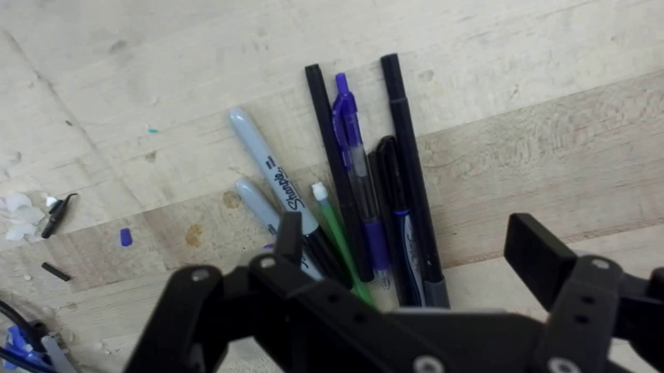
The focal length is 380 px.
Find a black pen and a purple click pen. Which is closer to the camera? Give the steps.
Black pen: at (349, 210), depth ≈ 22.9 cm
Purple click pen: at (344, 108), depth ≈ 20.5 cm
Depths: 20.5 < 22.9
Closer to the camera: purple click pen
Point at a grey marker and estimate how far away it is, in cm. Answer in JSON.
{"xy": [259, 205], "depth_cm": 23.3}
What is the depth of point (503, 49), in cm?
19.5
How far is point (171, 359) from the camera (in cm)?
7.8
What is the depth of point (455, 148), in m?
0.22
